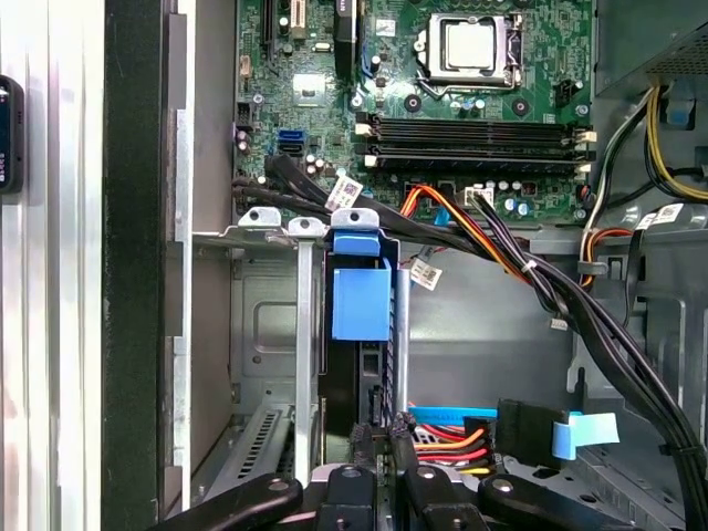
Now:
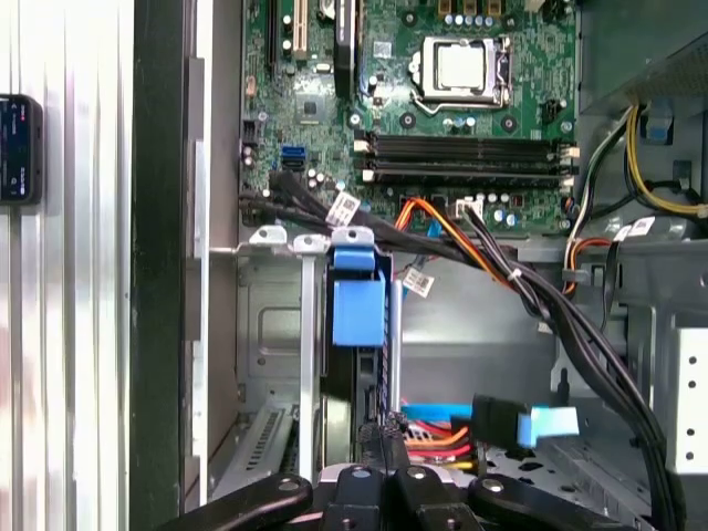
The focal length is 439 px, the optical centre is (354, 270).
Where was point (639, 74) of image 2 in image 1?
[665, 49]
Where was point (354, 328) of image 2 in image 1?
[356, 320]
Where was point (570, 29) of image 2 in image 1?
[585, 6]
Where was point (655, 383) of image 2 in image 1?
[684, 384]
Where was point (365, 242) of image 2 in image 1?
[369, 225]
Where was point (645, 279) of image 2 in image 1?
[672, 270]
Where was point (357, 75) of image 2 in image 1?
[359, 54]
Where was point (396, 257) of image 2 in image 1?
[402, 245]
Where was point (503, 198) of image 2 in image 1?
[515, 186]
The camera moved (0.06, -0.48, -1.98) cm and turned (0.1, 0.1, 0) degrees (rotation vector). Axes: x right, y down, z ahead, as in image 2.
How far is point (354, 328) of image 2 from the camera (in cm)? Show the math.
In image 1: (356, 320)
Lens distortion: small
Without the rotation = (356, 320) rotated by (-0.1, -0.1, 0) degrees = (355, 321)
Shift in y = 321 - 328 = -7 px, too small to triangulate
Depth by eye ~ 17.9 cm
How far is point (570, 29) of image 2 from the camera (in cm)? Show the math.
In image 1: (585, 6)
Lens distortion: small
Without the rotation = (585, 6) rotated by (-0.1, -0.1, 0) degrees = (584, 7)
Shift in y = 7 - 29 = -22 px
Pixels from centre = 7 - 270 = -263 px
Depth = (focal length * move down - pixels from centre * move ahead) / shift = (439 * (-0.48) - (-263) * (-1.98)) / (-22) = (-210.72 - 520.74) / (-22) = -731.46 / (-22) = 33.2 cm
